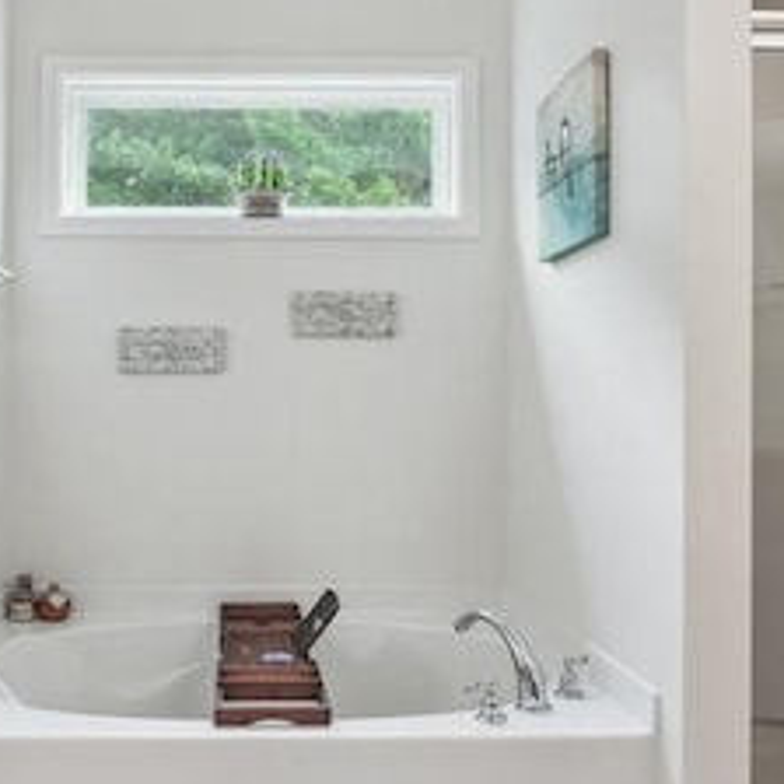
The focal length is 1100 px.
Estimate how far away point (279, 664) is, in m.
2.348
